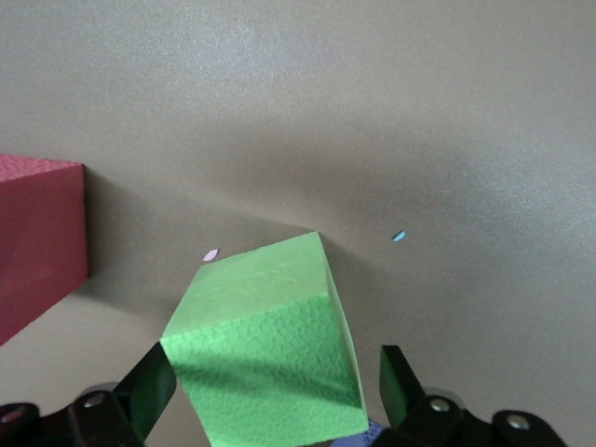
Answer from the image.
Judging from the image, how far is the green block near (265, 349) from the surface at (382, 83)? Answer "n/a" if you can't see it.

About 11.5 centimetres, straight-line.

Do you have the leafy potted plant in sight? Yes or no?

No

